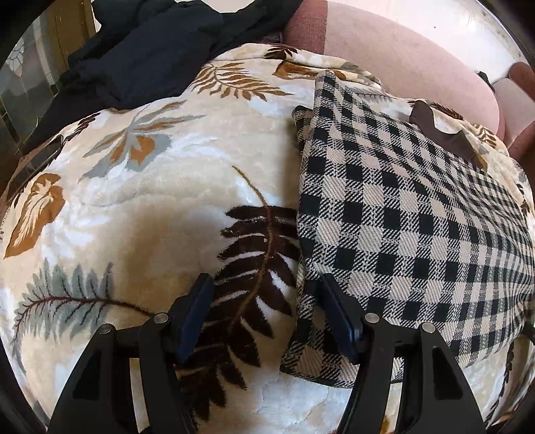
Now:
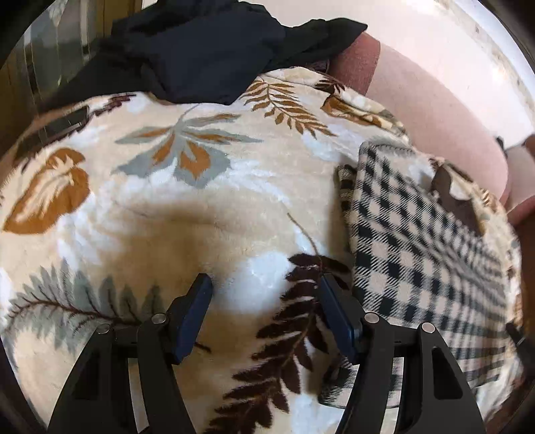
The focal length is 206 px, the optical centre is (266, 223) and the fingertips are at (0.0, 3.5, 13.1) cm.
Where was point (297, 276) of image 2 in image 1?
[238, 231]
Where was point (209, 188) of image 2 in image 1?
[149, 166]
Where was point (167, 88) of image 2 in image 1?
[119, 97]
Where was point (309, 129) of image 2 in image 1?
[258, 94]
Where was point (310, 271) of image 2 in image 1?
[257, 223]
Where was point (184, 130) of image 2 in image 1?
[135, 128]
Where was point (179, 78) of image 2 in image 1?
[126, 86]
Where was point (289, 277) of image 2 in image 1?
[227, 233]
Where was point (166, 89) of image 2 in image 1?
[119, 99]
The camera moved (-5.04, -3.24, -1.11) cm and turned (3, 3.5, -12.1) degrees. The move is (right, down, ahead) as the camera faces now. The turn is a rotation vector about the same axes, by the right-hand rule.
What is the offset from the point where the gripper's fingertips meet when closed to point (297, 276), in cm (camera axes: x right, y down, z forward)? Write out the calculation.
Match in image 1: (238, 231)
Lens distortion: small
Corrected for the turn = (238, 231) rotated by (-3, -3.5, 12.1) degrees = (223, 234)
Disparity in x = 223 - 297 = -74 px
Pixels from centre = 223 - 266 = -43 px
Depth = (focal length * move right - pixels from centre * move ahead) / disparity = (206 * (-5.04) - (-43) * (-1.11)) / (-74) = (-1038.24 - 47.73) / (-74) = -1085.97 / (-74) = 14.7 cm
Right of the camera = (x - centre x) * depth / focal length = (297 - 266) * 14.7 / 206 = 2.2 cm
Down from the camera = (y - centre y) * depth / focal length = (276 - 223) * 14.7 / 206 = 3.8 cm
From the fingertips = (right, down, depth) - fingertips = (2.2, 3.8, 14.7) - (0.0, 3.5, 13.1) = (2.2, 0.3, 1.6) cm
If I closed now, would that point be between the fingertips? maybe
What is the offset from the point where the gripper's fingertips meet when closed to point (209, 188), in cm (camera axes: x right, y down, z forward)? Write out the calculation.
Match in image 1: (149, 166)
Lens distortion: too large to triangulate
Depth ≈ 16.0 cm
Right of the camera ≈ -4.6 cm
Down from the camera ≈ -2.9 cm
From the fingertips = (right, down, depth) - fingertips = (-4.6, -2.9, 16.0) - (0.0, 3.5, 13.1) = (-4.6, -6.4, 2.9) cm
If I closed now, would that point be between the fingertips? no
